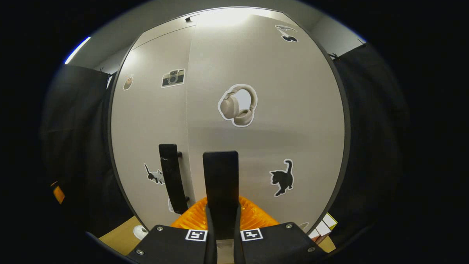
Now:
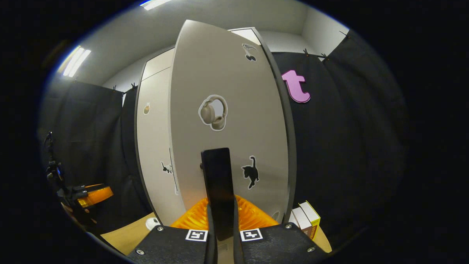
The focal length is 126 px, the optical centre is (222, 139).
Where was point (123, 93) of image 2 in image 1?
[110, 75]
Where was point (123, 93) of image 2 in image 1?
[109, 76]
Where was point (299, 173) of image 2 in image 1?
hidden
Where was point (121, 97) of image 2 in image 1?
[106, 80]
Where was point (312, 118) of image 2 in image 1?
hidden
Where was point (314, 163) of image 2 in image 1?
hidden
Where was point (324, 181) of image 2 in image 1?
hidden
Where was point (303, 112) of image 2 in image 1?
hidden
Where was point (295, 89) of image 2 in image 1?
hidden
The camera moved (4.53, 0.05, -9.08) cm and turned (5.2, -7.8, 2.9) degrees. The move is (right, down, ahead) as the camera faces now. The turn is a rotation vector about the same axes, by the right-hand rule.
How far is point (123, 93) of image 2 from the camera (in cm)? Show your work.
Same point in image 1: (109, 76)
Lens distortion: too large to triangulate
Depth by eye ≈ 85.1 cm
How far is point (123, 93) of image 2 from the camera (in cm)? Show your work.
Same point in image 1: (109, 76)
Lens distortion: too large to triangulate
Depth by eye ≈ 85.0 cm
